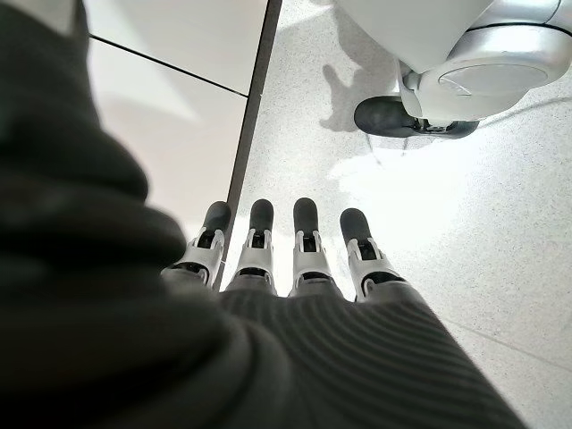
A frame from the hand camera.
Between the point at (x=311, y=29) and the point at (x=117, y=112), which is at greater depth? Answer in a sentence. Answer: When the point at (x=311, y=29) and the point at (x=117, y=112) are compared by camera distance, the farther is the point at (x=311, y=29).
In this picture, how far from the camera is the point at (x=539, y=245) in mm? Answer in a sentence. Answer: The camera sees the point at (x=539, y=245) at a depth of 380 millimetres.
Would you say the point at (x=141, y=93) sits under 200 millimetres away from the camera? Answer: Nope.
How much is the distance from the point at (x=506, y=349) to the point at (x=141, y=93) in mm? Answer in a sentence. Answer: The Euclidean distance from the point at (x=506, y=349) to the point at (x=141, y=93) measures 648 millimetres.
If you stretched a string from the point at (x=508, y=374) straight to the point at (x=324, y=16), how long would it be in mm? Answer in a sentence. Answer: The distance separating the point at (x=508, y=374) and the point at (x=324, y=16) is roughly 680 millimetres.
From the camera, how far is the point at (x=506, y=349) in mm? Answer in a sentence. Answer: Along the camera's viewing axis, the point at (x=506, y=349) is 423 millimetres out.
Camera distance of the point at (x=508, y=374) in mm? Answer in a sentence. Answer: Looking through the camera, the point at (x=508, y=374) is about 427 millimetres away.
